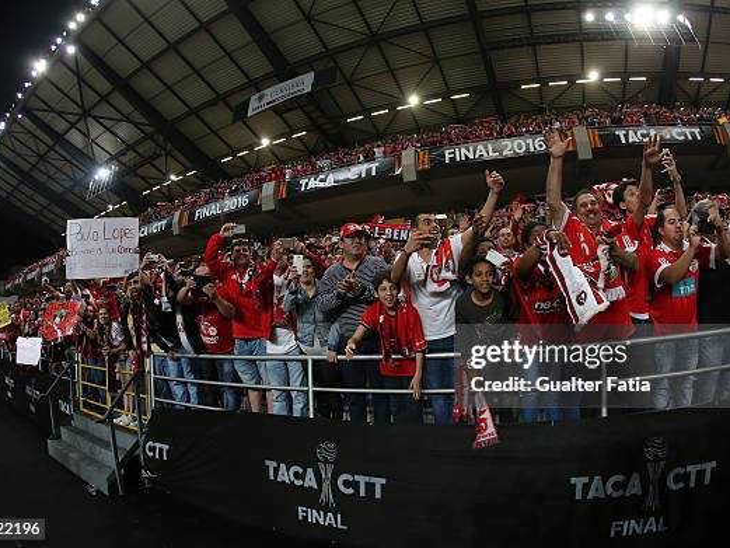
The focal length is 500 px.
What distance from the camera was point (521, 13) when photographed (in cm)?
1484

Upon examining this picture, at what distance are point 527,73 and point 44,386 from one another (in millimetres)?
16551

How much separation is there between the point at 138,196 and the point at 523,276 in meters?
28.1

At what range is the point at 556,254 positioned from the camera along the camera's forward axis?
281 centimetres

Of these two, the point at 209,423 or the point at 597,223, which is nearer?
the point at 597,223

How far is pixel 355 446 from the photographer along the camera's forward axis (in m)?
3.36

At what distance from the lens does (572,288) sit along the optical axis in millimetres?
2752

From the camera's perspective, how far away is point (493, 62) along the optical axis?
16665 millimetres

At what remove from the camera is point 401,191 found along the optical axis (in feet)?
57.3

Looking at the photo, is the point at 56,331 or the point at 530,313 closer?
the point at 530,313

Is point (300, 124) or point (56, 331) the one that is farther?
point (300, 124)

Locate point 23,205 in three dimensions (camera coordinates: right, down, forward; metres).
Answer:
(-25.96, -5.22, 38.43)

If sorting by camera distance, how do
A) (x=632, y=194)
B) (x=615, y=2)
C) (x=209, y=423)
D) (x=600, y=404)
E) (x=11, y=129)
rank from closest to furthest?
(x=600, y=404)
(x=632, y=194)
(x=209, y=423)
(x=615, y=2)
(x=11, y=129)

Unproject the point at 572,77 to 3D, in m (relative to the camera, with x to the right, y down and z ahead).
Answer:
(7.22, -6.83, 17.13)

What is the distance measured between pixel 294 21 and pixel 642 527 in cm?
1640

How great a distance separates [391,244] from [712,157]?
494 inches

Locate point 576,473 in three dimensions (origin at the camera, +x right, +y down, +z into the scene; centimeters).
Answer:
(118, 111, 274)

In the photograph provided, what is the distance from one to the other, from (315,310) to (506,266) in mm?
1721

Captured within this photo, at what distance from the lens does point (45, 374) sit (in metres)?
7.99

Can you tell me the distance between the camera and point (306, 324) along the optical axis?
447 cm

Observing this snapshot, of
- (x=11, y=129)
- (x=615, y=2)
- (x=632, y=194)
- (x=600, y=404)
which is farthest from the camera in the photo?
(x=11, y=129)

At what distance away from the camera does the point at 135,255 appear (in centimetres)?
567

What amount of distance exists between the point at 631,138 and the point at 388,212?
8.63 m
